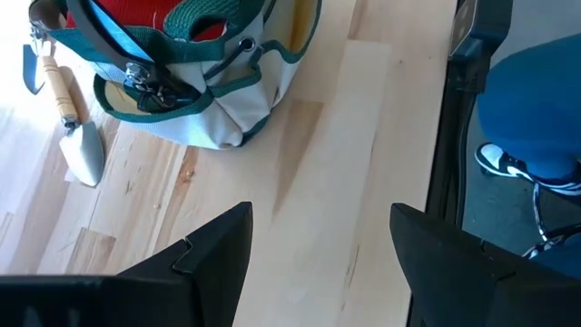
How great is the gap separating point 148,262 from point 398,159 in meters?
0.233

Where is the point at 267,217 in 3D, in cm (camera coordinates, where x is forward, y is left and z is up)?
(26.7, 2.3, -4.7)

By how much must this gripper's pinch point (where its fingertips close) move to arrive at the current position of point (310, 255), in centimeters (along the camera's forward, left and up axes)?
(14.3, -0.5, -5.8)

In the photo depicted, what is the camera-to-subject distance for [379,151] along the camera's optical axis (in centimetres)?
26.3

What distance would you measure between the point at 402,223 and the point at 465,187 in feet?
0.612

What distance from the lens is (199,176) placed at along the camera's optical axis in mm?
288

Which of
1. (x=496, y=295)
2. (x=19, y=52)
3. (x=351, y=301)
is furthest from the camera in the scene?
(x=19, y=52)

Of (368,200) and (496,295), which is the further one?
(368,200)

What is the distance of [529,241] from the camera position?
0.925 metres

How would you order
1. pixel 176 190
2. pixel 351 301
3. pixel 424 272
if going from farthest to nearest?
pixel 176 190, pixel 351 301, pixel 424 272

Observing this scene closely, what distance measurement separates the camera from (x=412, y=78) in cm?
27.3

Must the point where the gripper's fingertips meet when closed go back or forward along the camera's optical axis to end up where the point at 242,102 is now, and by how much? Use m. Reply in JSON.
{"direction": "forward", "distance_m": 0.097}

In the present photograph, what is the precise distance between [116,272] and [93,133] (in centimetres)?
15.0

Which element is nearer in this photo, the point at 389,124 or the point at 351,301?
the point at 351,301

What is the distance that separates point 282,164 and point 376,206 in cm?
9.2

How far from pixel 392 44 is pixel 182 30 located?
0.711 ft

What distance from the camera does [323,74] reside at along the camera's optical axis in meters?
0.289

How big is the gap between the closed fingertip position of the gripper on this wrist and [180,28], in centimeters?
10.6

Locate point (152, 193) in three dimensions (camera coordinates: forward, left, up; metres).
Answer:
(0.293, 0.141, -0.027)

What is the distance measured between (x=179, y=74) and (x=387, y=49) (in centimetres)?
20.3

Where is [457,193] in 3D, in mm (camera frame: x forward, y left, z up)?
(244, -138, -23)

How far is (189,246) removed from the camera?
69 mm

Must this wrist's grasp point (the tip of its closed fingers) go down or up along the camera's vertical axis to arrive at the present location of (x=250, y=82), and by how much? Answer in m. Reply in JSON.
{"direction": "up", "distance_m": 0.072}

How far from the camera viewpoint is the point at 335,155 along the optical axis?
269 millimetres

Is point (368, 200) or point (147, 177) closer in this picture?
point (368, 200)

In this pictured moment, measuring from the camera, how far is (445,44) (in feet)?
0.902

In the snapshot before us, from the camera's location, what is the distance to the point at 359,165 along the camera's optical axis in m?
0.263
